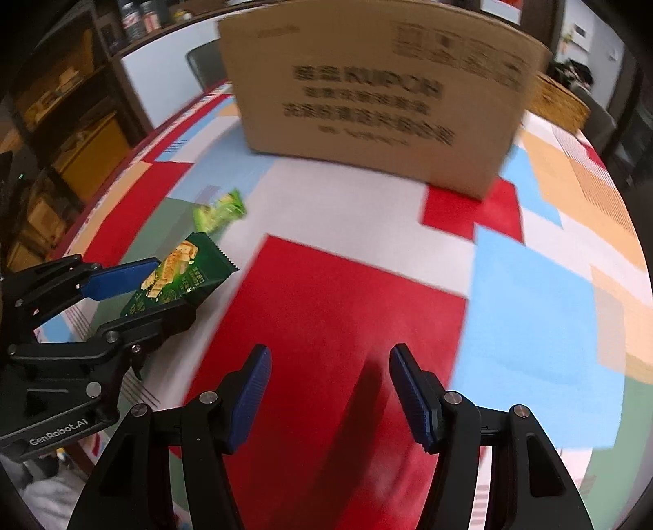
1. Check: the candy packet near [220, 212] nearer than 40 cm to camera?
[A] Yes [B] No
A
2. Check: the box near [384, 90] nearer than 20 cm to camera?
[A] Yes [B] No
A
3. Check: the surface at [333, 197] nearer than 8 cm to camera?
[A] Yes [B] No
B
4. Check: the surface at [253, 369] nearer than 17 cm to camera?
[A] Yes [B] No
A
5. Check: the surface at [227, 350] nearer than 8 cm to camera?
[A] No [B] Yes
A
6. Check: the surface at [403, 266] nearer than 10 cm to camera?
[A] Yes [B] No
B
